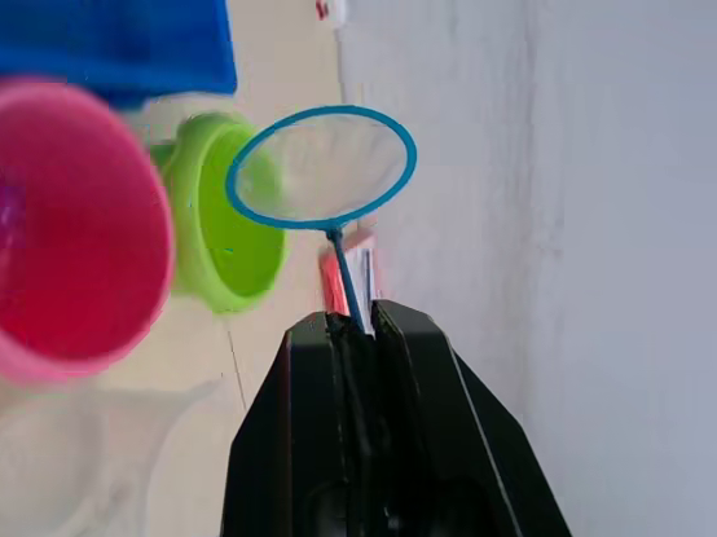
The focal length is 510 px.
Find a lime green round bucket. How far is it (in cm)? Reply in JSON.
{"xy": [245, 265], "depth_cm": 32.3}
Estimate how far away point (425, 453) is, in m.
0.06
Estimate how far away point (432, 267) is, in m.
0.80
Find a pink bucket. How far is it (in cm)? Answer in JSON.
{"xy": [96, 168], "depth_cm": 21.5}
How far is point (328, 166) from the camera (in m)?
0.19
